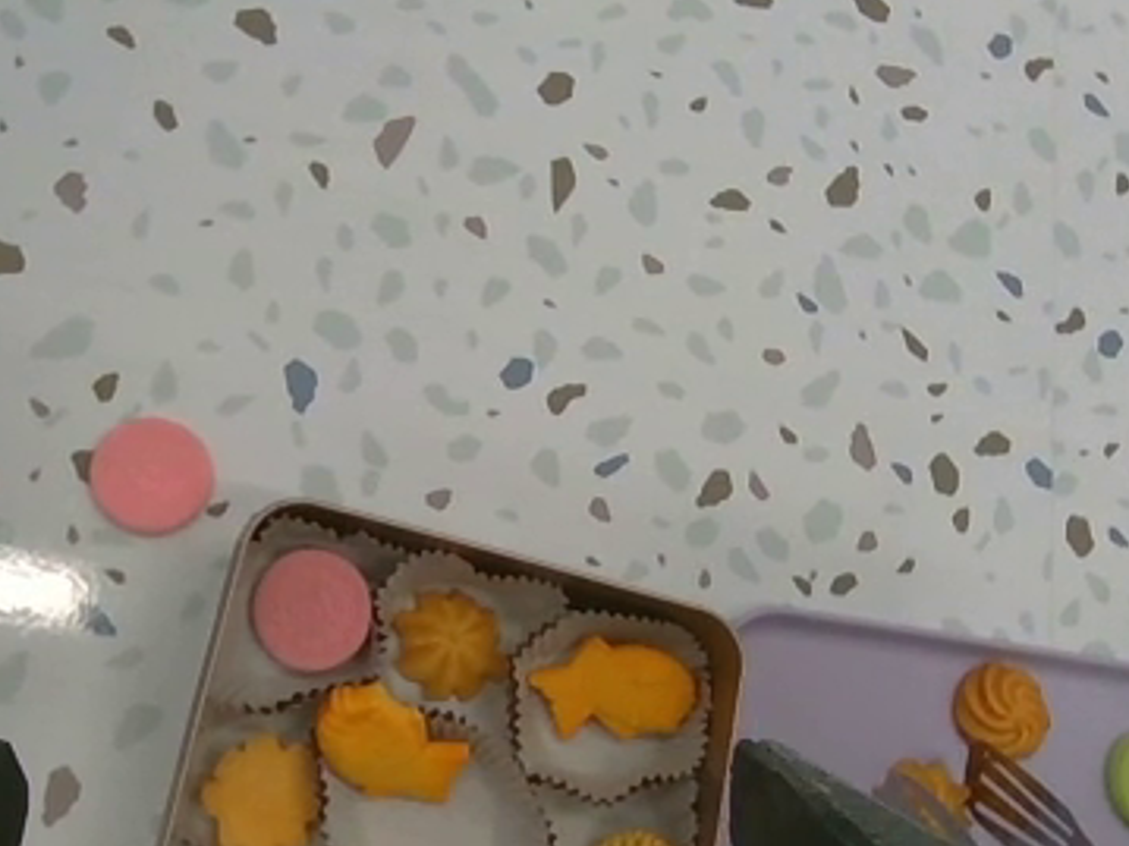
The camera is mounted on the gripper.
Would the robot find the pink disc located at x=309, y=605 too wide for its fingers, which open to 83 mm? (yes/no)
No.
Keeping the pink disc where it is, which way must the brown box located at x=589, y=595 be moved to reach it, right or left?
Left.
